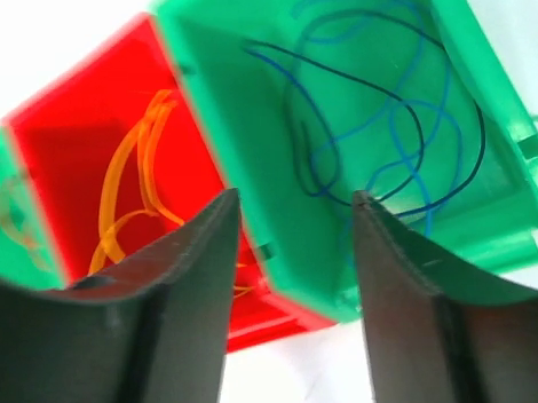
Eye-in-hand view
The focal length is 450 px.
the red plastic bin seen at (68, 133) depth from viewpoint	27.0 cm
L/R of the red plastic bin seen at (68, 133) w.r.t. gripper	left
